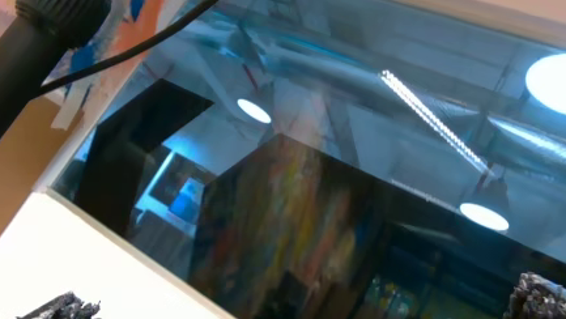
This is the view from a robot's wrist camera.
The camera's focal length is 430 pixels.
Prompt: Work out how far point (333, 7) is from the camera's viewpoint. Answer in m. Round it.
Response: 1.33 m

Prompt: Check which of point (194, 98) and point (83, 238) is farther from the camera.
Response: point (194, 98)

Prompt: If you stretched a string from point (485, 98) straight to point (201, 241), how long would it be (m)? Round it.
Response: 0.85 m

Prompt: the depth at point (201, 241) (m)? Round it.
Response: 1.09 m

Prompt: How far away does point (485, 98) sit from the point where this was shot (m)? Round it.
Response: 1.15 m

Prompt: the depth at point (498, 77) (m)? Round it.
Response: 1.12 m

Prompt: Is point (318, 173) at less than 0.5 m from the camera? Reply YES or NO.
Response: NO

